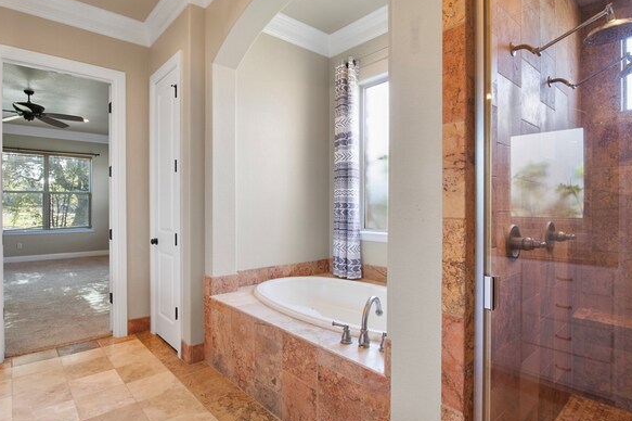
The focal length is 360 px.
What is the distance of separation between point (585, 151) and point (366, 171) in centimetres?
184

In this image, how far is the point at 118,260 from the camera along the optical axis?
10.2ft

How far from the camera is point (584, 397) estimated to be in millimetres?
1701

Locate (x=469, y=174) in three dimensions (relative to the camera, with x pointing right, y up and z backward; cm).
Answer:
(47, 11, -109)

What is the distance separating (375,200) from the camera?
3244 mm

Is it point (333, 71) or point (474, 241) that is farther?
point (333, 71)

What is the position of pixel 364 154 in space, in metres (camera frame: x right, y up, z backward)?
(0.45, 0.51, -3.31)

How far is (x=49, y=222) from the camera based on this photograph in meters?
7.48

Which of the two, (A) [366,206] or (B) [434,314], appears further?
(A) [366,206]

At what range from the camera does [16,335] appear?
10.3 feet

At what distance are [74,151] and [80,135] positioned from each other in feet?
1.21

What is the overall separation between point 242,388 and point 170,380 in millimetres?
525

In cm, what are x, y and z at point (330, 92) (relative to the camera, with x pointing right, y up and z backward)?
(14, 116, -357)

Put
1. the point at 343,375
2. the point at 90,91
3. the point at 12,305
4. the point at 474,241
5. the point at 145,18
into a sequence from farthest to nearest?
the point at 90,91, the point at 12,305, the point at 145,18, the point at 343,375, the point at 474,241

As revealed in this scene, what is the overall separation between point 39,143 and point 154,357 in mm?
6584

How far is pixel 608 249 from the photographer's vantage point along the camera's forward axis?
1.65 meters

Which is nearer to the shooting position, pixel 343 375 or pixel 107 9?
pixel 343 375

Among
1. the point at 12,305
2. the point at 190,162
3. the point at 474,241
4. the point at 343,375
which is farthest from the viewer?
the point at 12,305

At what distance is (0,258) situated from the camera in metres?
2.64

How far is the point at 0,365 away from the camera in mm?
2576

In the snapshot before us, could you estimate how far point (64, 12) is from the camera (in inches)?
112

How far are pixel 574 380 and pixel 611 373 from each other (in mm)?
188

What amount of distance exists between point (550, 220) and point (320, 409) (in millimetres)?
1321
